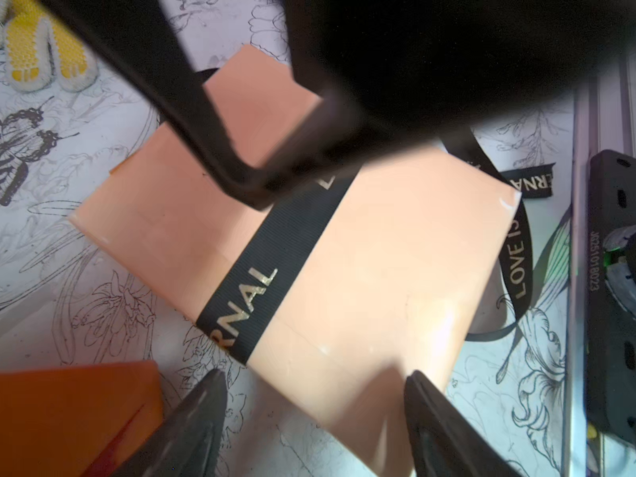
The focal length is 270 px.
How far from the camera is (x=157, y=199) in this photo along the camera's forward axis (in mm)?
119

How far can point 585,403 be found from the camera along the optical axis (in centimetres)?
16.2

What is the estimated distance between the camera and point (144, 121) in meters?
0.211

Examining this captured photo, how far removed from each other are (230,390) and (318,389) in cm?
7.9

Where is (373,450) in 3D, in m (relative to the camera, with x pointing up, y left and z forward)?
(-0.067, -0.019, 0.092)

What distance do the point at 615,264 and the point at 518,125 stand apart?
0.127 metres

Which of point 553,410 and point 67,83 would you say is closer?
point 553,410

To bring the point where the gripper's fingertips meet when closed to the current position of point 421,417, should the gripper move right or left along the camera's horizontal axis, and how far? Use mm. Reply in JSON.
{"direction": "right", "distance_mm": 32}

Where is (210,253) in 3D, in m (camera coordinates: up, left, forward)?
(-0.006, 0.045, 0.112)

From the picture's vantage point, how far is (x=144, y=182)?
12.1 centimetres

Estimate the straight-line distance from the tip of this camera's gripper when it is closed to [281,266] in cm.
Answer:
4.3

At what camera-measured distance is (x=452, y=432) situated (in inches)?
2.61

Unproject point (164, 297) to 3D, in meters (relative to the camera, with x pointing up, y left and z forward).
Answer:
(-0.022, 0.061, 0.107)

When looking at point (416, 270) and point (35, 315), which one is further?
point (35, 315)

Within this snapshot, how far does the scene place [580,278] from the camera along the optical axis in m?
0.189

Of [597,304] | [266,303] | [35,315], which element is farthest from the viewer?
[597,304]

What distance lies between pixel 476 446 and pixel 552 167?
247 millimetres

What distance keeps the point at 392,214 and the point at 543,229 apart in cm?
16.1

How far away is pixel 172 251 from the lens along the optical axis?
0.112 m

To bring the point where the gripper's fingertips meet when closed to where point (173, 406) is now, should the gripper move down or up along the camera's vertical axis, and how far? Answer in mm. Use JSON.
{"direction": "down", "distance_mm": 37}

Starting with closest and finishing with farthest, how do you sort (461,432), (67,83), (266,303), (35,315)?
1. (461,432)
2. (266,303)
3. (35,315)
4. (67,83)

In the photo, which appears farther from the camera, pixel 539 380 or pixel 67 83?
pixel 67 83

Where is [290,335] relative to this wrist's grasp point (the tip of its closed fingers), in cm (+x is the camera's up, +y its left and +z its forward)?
(1.5, 1.0, 0.5)

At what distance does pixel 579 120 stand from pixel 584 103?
0.024 metres

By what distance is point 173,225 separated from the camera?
4.55 inches

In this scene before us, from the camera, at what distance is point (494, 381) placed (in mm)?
164

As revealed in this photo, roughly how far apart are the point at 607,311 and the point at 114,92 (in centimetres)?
38.9
